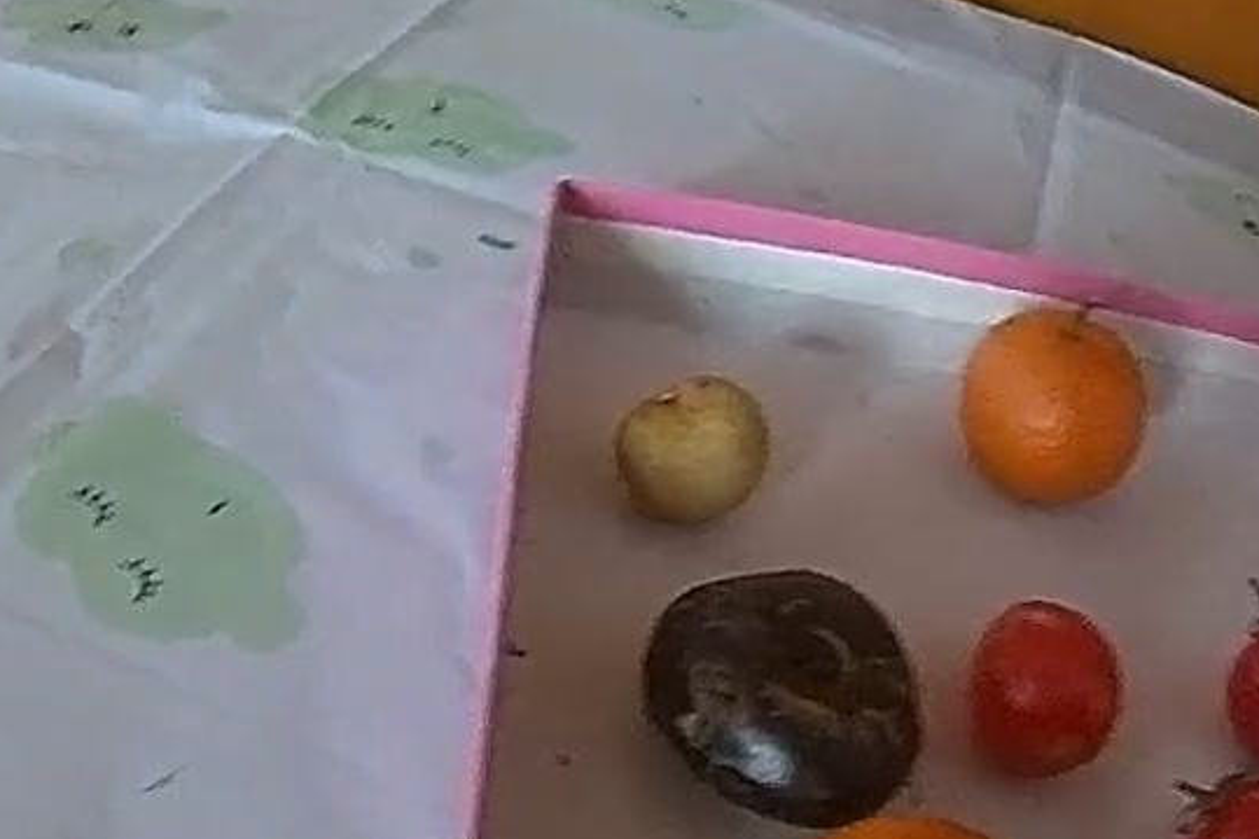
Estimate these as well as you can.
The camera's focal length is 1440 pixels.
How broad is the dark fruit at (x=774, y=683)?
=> I'd say 4.1 cm.
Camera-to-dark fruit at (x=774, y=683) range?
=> 20.0 cm.
